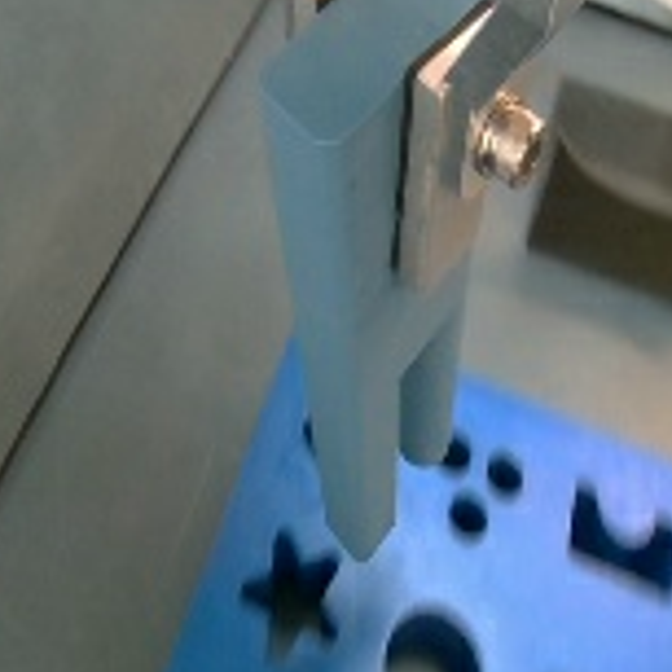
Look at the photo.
### Tell me how far into the scene the spot at <164, 125> sits, measured from the camera. No need to be exact.
483 millimeters

### Note to self: check how much farther the spot at <155, 191> is from the camera than the spot at <489, 388>. No need to be exact.
119 millimeters

### What's the camera depth reading for the spot at <476, 524>? No need to be exact.
339 millimeters

